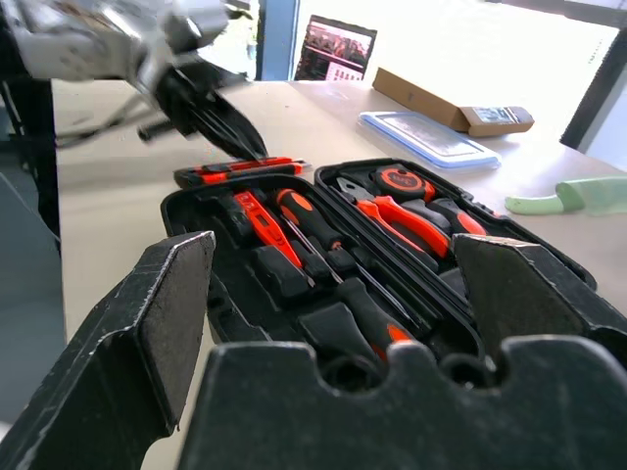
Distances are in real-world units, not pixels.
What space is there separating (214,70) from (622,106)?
677 mm

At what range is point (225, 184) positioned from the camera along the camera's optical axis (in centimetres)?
34.6

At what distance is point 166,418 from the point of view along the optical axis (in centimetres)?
6.6

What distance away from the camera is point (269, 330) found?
0.24 m

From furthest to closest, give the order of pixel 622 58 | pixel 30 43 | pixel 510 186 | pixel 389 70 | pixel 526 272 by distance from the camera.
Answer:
pixel 389 70
pixel 622 58
pixel 510 186
pixel 30 43
pixel 526 272

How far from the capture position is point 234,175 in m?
0.37

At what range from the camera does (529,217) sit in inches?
16.90

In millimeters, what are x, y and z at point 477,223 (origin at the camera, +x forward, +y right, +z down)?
(355, 157, -9)

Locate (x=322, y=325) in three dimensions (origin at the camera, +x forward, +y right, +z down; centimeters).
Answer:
(23.5, 0.9, 5.6)

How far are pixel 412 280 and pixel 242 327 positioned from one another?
0.395 ft

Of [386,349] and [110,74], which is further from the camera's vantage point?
[110,74]

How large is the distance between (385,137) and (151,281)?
1.869ft

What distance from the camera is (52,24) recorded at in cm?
28.6

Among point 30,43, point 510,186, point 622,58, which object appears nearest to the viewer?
point 30,43

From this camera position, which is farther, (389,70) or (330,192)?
(389,70)

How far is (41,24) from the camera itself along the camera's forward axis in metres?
0.28

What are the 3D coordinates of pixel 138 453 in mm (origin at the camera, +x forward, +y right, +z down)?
(61, -27, 35)

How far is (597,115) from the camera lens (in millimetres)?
664

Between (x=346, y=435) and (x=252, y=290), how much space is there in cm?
23.1

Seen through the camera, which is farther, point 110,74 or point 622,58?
point 622,58

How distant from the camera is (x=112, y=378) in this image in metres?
0.06

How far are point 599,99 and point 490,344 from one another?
0.79 m

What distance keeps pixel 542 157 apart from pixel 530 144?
63 millimetres
